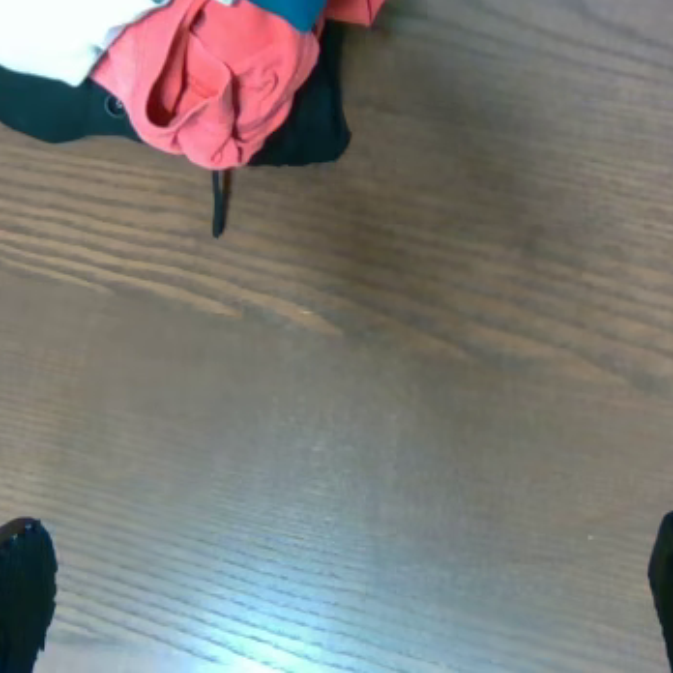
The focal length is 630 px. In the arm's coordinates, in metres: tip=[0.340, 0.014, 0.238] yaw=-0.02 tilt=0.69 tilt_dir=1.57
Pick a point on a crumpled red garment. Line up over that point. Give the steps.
Crumpled red garment: at (209, 84)
Where the gripper would land: (340, 497)
Gap right in the picture ≈ -0.062 m
Gap up in the picture ≈ 0.186 m
Picture right, in the arm's axes = (cos(yaw), sin(yaw)) = (cos(-0.02), sin(-0.02)) = (1.000, -0.020)
Picture up, in the arm's axes = (-sin(yaw), cos(yaw)) = (0.020, 1.000)
Move = gap right × picture right + gap up × picture up = -0.062 × (1.000, -0.020) + 0.186 × (0.020, 1.000) = (-0.058, 0.187) m
Goal = tip + move = (0.340, 0.014) + (-0.058, 0.187) = (0.282, 0.201) m
Length of the move = √((-0.058)² + 0.187²) = 0.196 m
Lined up already (within 0.02 m)? 0.196 ≥ 0.02, so no
